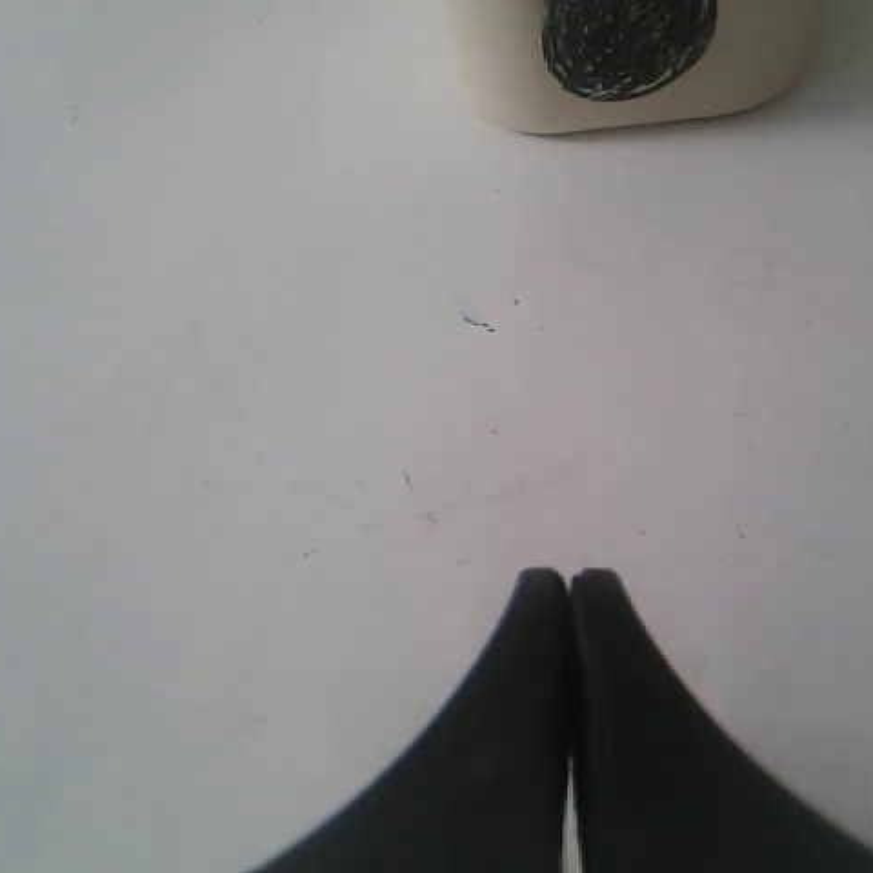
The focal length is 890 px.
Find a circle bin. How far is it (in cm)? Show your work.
Position in the image: (615, 62)
Opposite edges: (462, 66), (802, 66)
Apparent size = 802 - 462 = 340 px
Actual size: about 13.7 cm
Depth = focal length * actual size / apparent size = 890 * 13.7 / 340 = 35.9 cm
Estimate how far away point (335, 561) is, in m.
0.245
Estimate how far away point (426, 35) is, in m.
0.434
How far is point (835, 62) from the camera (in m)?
0.395
